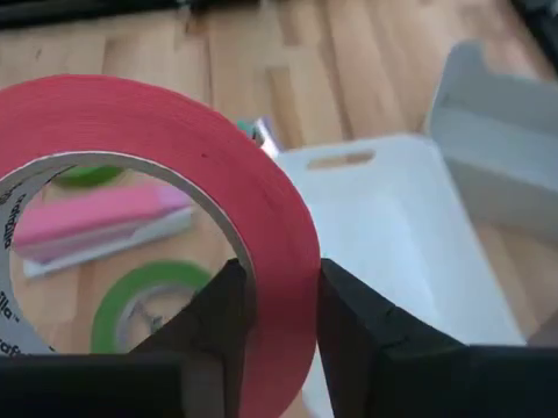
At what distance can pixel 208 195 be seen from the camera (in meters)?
0.09

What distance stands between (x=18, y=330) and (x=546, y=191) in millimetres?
338

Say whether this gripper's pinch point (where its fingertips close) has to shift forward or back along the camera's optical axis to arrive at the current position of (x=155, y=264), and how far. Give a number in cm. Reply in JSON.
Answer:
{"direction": "forward", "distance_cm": 20.7}

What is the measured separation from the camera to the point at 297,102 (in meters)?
0.43

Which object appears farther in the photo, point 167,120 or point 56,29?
point 56,29

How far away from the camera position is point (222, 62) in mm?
460

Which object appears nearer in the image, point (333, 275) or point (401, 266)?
point (333, 275)

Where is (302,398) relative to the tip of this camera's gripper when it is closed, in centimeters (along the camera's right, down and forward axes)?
(1.8, 12.8, 18.3)

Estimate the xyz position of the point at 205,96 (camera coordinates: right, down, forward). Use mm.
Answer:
(-87, -131, 435)

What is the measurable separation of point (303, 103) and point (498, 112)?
20.0 centimetres

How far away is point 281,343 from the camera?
3.99 inches

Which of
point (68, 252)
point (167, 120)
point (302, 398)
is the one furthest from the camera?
point (68, 252)

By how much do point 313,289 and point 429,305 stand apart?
10.31 inches

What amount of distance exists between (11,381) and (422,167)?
320mm

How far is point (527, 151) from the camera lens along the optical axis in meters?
0.40

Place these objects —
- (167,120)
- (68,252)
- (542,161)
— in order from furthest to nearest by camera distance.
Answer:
(542,161) > (68,252) > (167,120)

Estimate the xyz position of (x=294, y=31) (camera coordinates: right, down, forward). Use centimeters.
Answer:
(1.9, -22.6, 48.4)

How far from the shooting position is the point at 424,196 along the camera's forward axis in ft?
1.07

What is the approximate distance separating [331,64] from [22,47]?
0.41 metres

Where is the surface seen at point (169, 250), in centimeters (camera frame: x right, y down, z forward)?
(-10.4, 3.9, 34.8)

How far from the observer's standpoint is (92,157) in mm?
88

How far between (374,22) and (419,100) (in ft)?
0.44

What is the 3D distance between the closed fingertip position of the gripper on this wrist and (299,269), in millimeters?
12

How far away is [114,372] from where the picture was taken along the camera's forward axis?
33 mm

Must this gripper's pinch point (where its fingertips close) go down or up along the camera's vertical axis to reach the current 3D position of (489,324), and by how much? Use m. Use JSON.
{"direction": "down", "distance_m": 0.059}

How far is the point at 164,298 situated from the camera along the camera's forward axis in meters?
0.33
